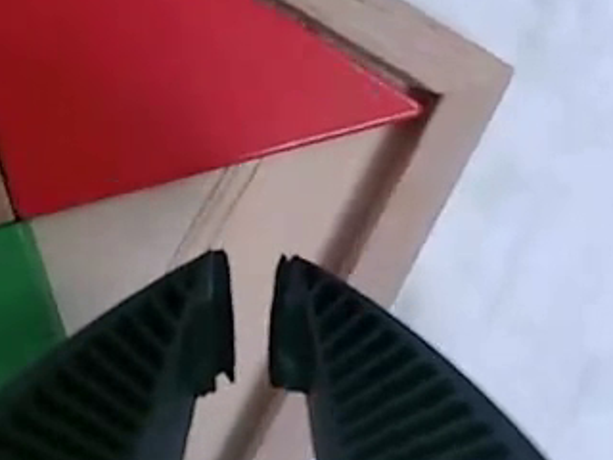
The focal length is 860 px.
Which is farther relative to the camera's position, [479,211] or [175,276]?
[479,211]

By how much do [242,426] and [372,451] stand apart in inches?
2.68

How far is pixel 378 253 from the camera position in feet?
0.505

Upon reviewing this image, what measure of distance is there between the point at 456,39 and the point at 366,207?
0.111ft

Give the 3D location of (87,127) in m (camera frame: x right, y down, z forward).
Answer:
(-0.037, -0.017, 0.143)

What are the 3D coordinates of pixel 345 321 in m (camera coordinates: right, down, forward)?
(0.005, 0.012, 0.117)

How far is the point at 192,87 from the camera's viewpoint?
145 mm

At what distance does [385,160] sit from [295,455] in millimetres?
55

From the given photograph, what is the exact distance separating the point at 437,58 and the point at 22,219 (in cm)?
7.6

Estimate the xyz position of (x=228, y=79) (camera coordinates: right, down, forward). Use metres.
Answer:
(-0.013, -0.026, 0.146)

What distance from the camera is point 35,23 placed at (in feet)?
0.458

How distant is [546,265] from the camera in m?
0.164

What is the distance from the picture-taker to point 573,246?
0.165 meters

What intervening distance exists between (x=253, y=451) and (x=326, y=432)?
62mm

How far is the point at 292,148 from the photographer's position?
0.150 meters

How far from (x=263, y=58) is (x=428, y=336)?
0.195ft

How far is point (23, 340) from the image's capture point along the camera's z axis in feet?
0.479

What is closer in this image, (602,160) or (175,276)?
(175,276)

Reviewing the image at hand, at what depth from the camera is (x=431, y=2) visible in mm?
155

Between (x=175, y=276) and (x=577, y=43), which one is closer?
(x=175, y=276)

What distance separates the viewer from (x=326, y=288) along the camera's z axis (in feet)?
0.404
